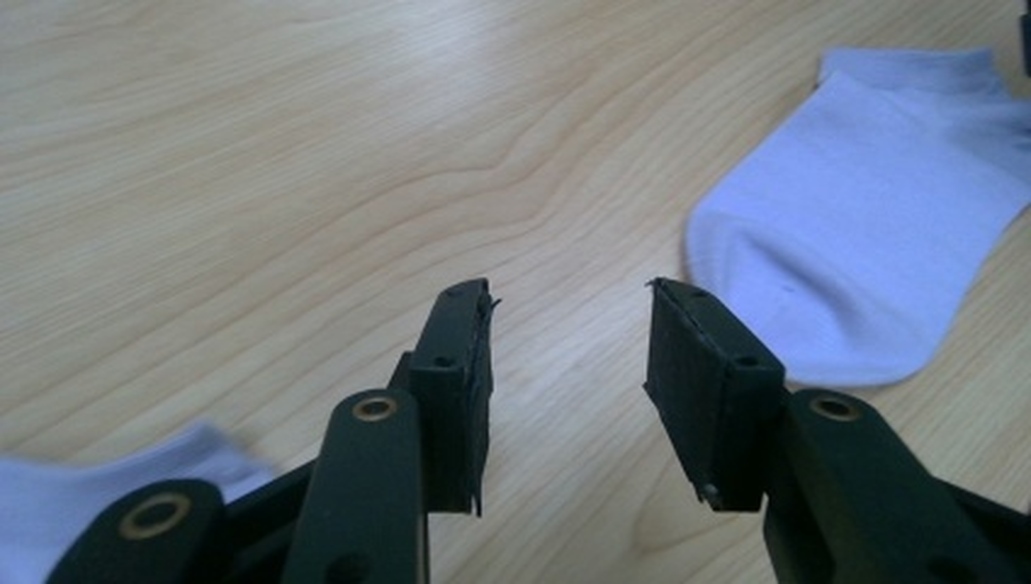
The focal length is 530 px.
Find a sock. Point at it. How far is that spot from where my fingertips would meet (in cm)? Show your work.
Where the fingertips would meet: pixel (560, 327), depth ≈ 11.4 cm
Sock: pixel (847, 229), depth ≈ 17.9 cm
Forward = object depth - fingertip depth = 17.9 - 11.4 = 6.5 cm
Right of the fingertips ≈ 10.4 cm
Down from the fingertips ≈ -2.9 cm
Total distance = sqrt(forward^2 + right^2 + down^2) = sqrt(6.5^2 + 10.4^2 + (-2.9)^2) = 12.6 cm
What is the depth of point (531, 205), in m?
0.179
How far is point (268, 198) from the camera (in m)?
0.174
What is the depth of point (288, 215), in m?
0.171
